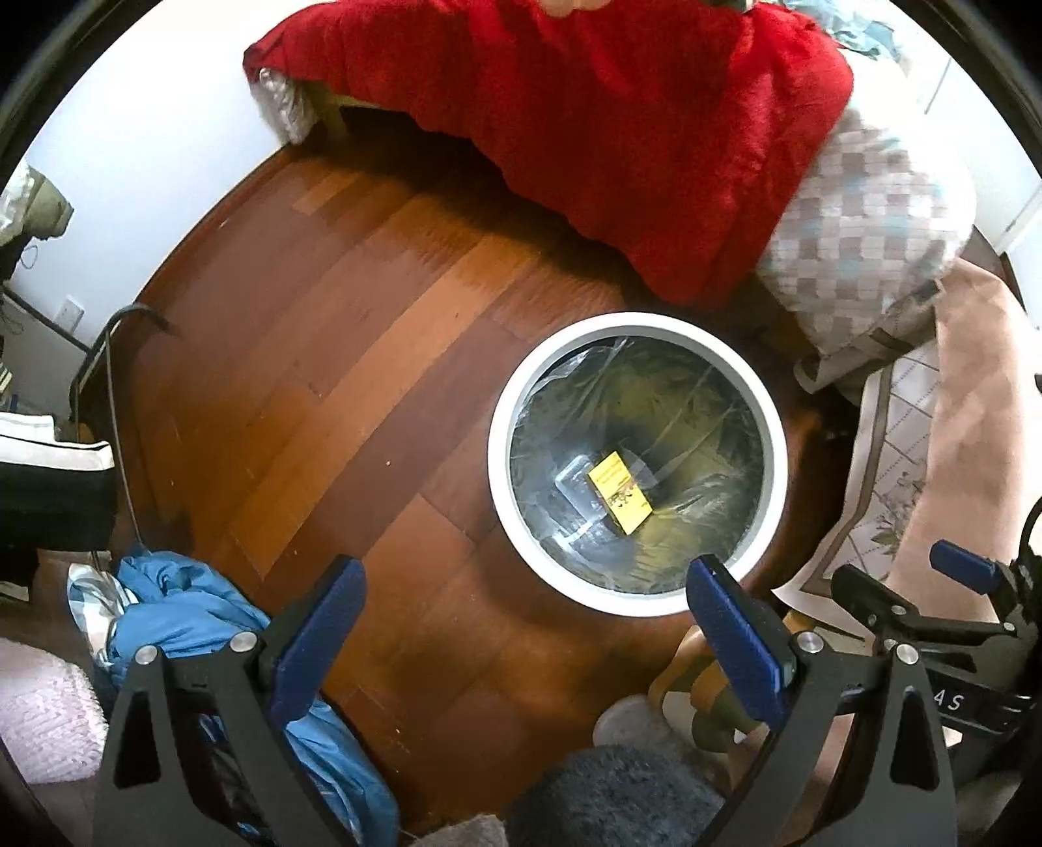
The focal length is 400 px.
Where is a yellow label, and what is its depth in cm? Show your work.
Pixel: (619, 494)
Opposite edges: (600, 461), (640, 525)
Apparent span = sqrt((640 - 600)^2 + (525 - 461)^2) = 75 px
True span: about 10.2 cm
Distance from the camera = focal length * true span / apparent span = 400 * 10.2 / 75 = 54.4 cm
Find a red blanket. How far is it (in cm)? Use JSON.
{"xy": [587, 111], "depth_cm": 38.8}
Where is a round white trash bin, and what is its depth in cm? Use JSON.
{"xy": [499, 457], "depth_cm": 30.4}
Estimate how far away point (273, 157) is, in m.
0.86
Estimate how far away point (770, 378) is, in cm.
59.9
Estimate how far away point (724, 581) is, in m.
0.09
